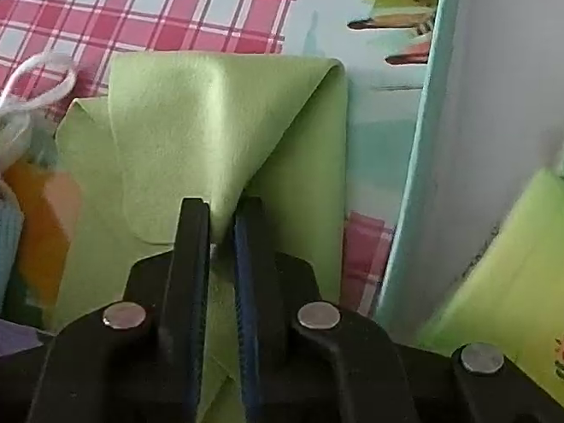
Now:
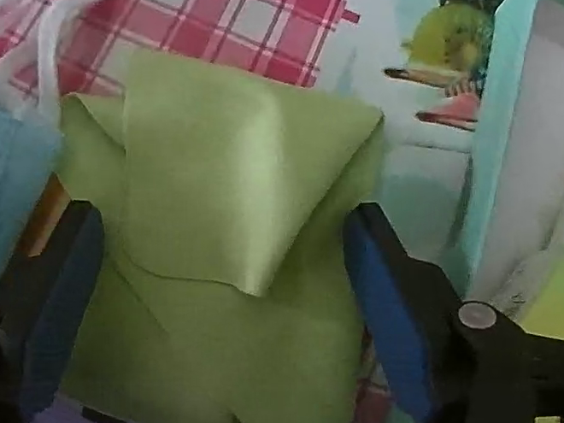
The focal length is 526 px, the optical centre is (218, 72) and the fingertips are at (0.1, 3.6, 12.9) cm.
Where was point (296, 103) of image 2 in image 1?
[243, 68]
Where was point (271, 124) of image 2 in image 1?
[218, 90]
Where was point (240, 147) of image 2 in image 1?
[197, 117]
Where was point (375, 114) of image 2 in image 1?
[326, 65]
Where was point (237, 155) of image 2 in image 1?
[195, 125]
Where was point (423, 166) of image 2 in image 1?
[398, 108]
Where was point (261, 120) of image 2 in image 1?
[210, 89]
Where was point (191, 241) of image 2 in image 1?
[170, 208]
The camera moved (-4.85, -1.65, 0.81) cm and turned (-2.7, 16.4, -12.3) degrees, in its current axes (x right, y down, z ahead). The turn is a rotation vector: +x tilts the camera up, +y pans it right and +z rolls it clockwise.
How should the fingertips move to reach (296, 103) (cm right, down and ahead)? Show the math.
Match in image 1: (243, 68)
Lens distortion: small
With the camera's turn undone = (243, 68) rotated by (2.7, -16.4, 12.3) degrees = (94, 32)
Disparity in x = 94 - 296 = -202 px
Pixels from centre = 94 - 218 = -124 px
Depth = (focal length * move right - pixels from centre * move ahead) / disparity = (526 * (-4.85) - (-124) * 0.81) / (-202) = (-2551.1 - (-100.44)) / (-202) = -2450.66 / (-202) = 12.1 cm
Right of the camera = (x - centre x) * depth / focal length = (296 - 218) * 12.1 / 526 = 1.8 cm
Down from the camera = (y - centre y) * depth / focal length = (103 - 72) * 12.1 / 526 = 0.7 cm
From the fingertips = (right, down, depth) - fingertips = (1.8, 0.7, 12.1) - (0.1, 3.6, 12.9) = (1.7, -2.9, -0.8) cm
Would closing now pinch that exact spot? no
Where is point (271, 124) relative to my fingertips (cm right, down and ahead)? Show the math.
Match in image 1: (218, 90)
Lens distortion: small
With the camera's turn undone = (218, 90) rotated by (2.7, -16.4, 12.3) degrees = (63, 48)
Disparity in x = 63 - 271 = -208 px
Pixels from centre = 63 - 218 = -155 px
Depth = (focal length * move right - pixels from centre * move ahead) / disparity = (526 * (-4.85) - (-155) * 0.81) / (-208) = (-2551.1 - (-125.55)) / (-208) = -2425.55 / (-208) = 11.7 cm
Right of the camera = (x - centre x) * depth / focal length = (271 - 218) * 11.7 / 526 = 1.2 cm
Down from the camera = (y - centre y) * depth / focal length = (124 - 72) * 11.7 / 526 = 1.2 cm
From the fingertips = (right, down, depth) - fingertips = (1.2, 1.2, 11.7) - (0.1, 3.6, 12.9) = (1.1, -2.4, -1.2) cm
Would closing now pinch that exact spot? no
